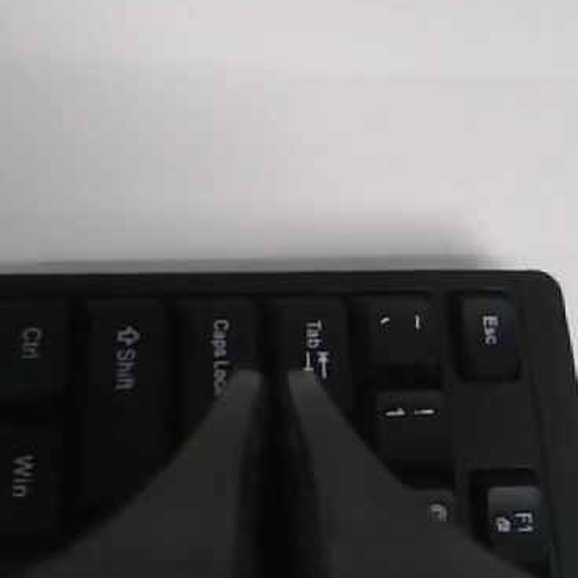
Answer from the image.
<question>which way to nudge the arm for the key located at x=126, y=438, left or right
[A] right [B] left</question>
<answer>[B]</answer>
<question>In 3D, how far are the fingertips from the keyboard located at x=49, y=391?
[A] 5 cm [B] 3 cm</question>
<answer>[A]</answer>
